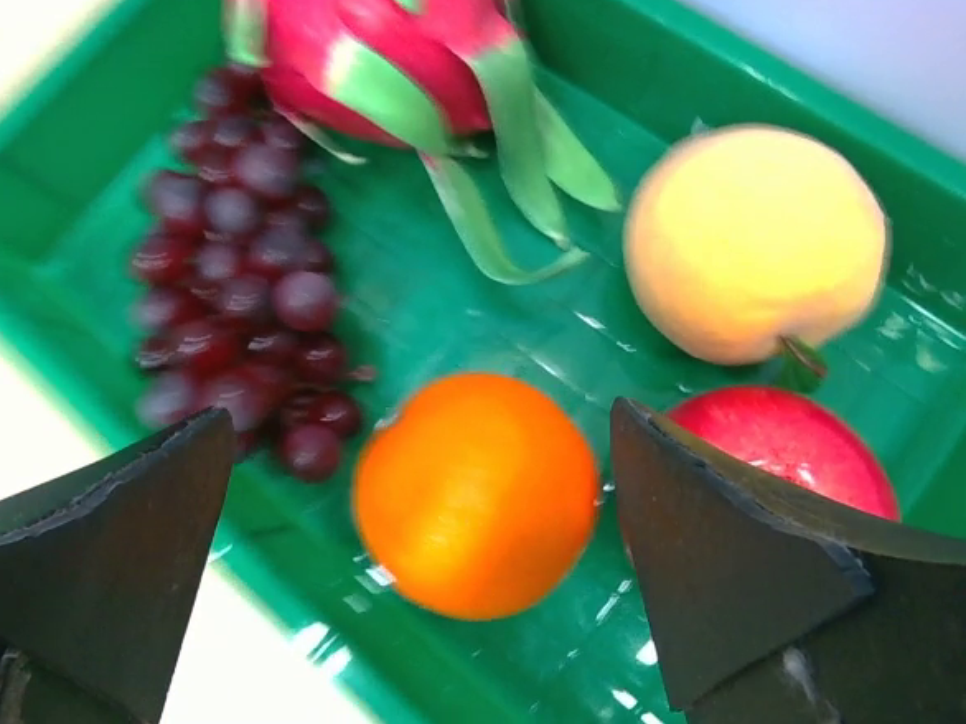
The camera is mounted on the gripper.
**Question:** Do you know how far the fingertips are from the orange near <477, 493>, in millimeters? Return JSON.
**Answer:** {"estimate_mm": 55}

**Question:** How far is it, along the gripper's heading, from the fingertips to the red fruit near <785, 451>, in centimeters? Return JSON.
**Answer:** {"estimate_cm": 0.8}

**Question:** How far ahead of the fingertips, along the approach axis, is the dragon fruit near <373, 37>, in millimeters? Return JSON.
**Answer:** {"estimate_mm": 127}

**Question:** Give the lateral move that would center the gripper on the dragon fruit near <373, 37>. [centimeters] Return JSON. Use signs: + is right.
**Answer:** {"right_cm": -1.6}

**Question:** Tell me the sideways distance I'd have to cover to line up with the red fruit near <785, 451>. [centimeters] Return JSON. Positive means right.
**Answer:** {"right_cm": 9.9}

